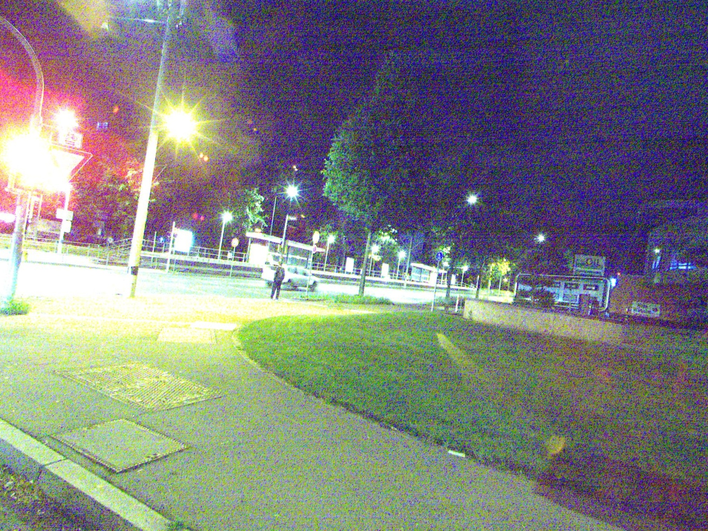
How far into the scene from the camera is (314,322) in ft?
31.7

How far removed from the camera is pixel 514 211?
4440cm

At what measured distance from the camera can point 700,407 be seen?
4900 mm

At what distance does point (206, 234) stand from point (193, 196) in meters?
7.91

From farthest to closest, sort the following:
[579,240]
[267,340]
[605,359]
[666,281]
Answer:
[579,240]
[666,281]
[267,340]
[605,359]

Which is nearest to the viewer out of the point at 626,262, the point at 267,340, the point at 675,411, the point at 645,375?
the point at 675,411

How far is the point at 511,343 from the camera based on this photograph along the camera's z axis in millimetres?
6615

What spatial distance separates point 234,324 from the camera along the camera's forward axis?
32.2 feet

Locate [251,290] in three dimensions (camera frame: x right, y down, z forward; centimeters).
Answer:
(-590, 136, 2510)

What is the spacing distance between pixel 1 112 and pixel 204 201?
20.5 m

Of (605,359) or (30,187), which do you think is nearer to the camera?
(605,359)

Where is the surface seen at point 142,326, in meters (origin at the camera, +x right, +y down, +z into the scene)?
(-4.06, 1.13, 8.35)

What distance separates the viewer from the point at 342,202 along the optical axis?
88.1 feet

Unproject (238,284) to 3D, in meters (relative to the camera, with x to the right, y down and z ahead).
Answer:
(-7.30, 1.15, 27.62)

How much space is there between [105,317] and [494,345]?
309 inches

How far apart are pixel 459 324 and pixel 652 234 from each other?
58.9m

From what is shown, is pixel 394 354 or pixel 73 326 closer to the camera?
pixel 394 354

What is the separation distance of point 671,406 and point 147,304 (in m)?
11.7

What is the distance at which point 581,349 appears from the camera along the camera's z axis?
642 centimetres

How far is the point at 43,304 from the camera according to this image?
400 inches

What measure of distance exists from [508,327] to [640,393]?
287 centimetres

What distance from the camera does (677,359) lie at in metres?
6.53

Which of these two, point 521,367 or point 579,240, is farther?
point 579,240
